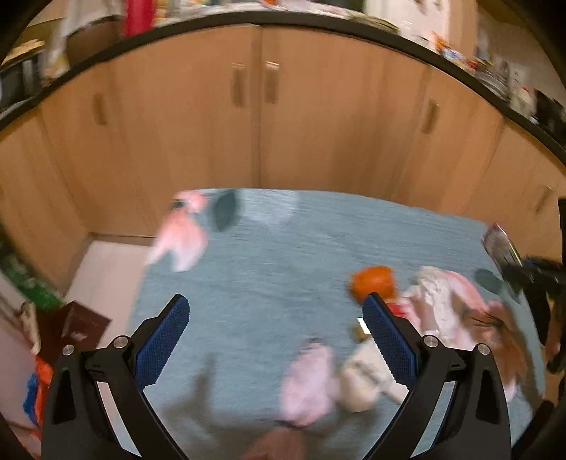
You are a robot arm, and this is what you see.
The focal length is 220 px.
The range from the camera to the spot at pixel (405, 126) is 0.461 meters.
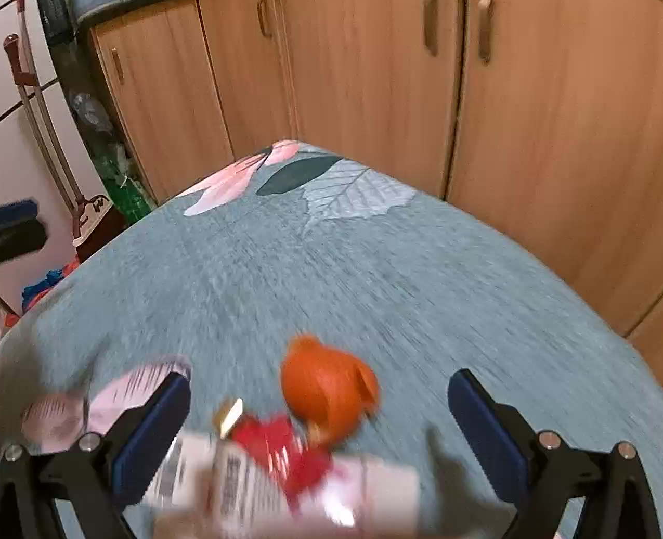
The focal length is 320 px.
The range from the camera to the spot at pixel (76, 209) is 0.655 meters.
